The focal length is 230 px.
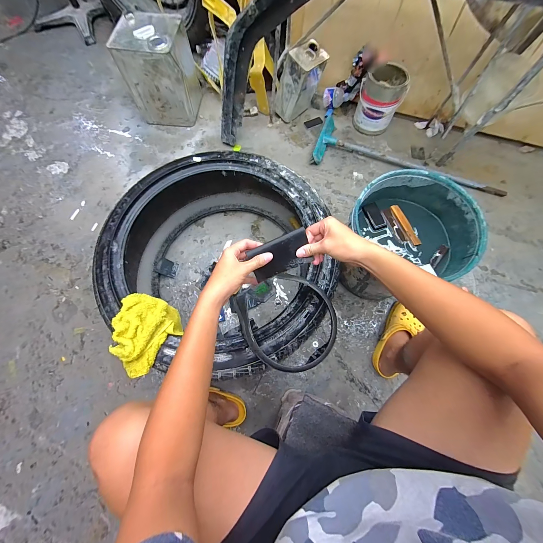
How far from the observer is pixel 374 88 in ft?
3.129

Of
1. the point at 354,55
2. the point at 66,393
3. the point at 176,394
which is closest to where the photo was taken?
the point at 176,394

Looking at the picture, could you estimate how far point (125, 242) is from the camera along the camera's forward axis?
647 millimetres

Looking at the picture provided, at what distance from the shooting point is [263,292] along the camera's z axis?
1.805ft

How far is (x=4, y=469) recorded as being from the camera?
2.220ft

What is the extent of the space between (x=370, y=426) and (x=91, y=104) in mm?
1729

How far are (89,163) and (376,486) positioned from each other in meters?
1.431

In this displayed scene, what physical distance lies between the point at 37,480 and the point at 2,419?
0.711 feet

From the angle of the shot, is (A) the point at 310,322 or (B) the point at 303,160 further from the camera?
(B) the point at 303,160

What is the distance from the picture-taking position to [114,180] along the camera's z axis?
1.029 m

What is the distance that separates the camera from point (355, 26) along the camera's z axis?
90.5 centimetres

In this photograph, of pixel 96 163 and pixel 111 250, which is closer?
pixel 111 250

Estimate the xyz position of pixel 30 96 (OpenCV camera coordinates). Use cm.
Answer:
(-123.4, -89.5, 120.0)

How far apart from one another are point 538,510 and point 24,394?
1.148 meters

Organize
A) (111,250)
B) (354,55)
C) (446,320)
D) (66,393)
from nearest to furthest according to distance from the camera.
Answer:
(446,320) < (111,250) < (66,393) < (354,55)

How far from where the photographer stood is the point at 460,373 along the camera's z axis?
1.081 ft

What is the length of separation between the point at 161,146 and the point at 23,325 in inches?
34.83

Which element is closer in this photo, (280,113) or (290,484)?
(290,484)

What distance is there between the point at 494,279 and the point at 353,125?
0.885 metres

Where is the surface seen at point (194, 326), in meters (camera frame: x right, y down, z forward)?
(-0.107, 0.078, 0.329)

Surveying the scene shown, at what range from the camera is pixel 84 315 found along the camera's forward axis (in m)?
0.826

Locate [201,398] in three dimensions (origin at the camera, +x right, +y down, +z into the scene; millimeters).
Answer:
(-90, 162, 300)

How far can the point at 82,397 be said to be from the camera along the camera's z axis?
74.4 centimetres
